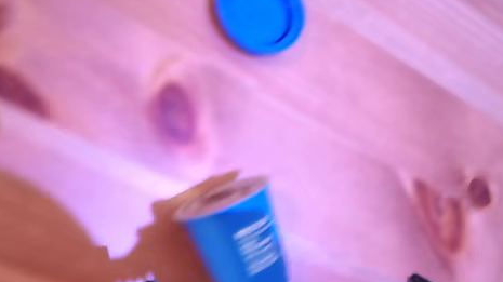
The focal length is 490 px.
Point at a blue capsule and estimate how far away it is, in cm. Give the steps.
Location: (237, 241)
Edge pixels: (205, 264), (275, 225)
Span in the image = √((275 − 205)² + (264 − 225)²) = 80 px
Real span ≈ 2.6 cm
Distance = focal length × real span ÷ span in the image = 490 × 2.6 ÷ 80 = 15.9 cm
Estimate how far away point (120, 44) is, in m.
0.174
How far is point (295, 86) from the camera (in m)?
0.201
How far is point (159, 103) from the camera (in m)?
0.178
